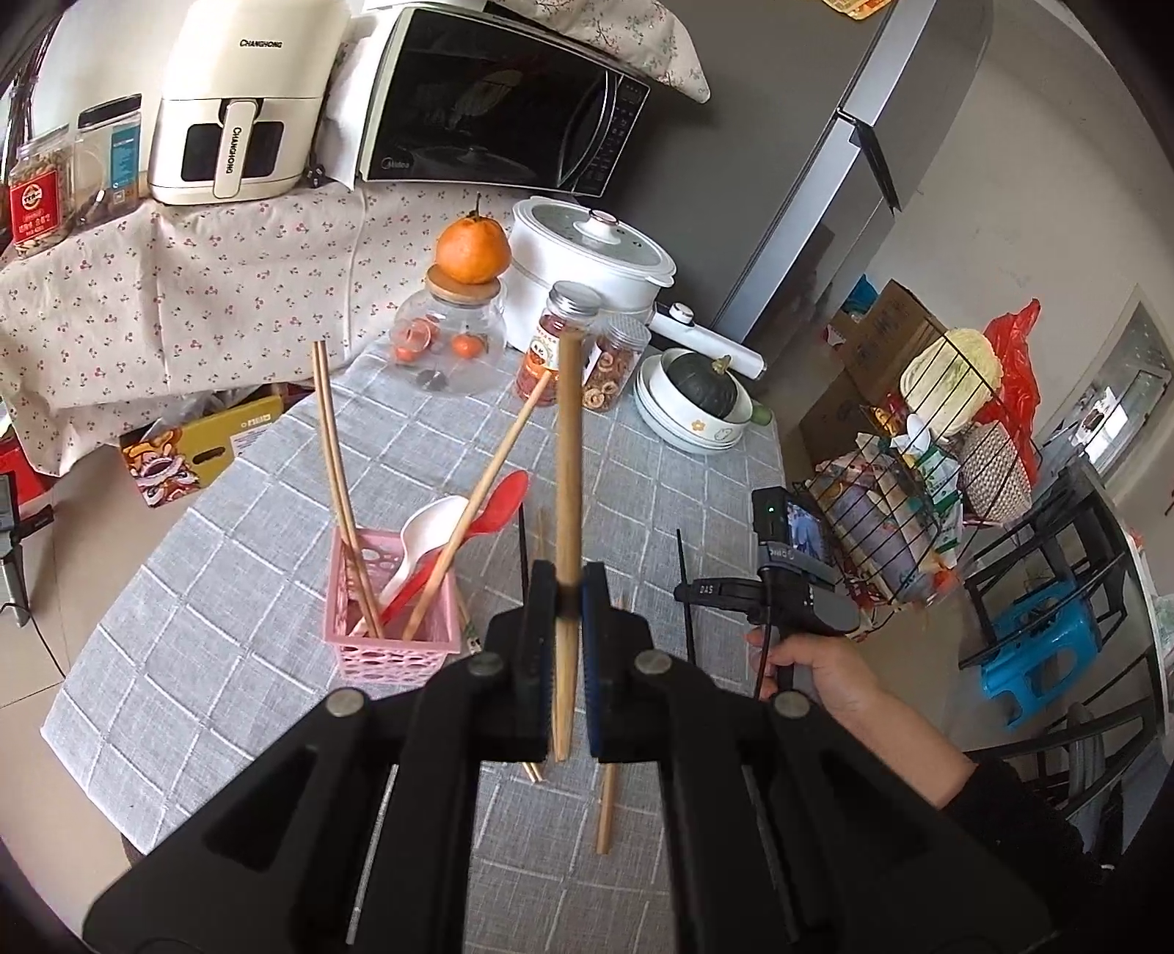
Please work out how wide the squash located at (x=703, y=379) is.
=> 9.1 centimetres
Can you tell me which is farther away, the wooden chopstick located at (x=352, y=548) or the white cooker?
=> The white cooker
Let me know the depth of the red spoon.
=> 25.5 centimetres
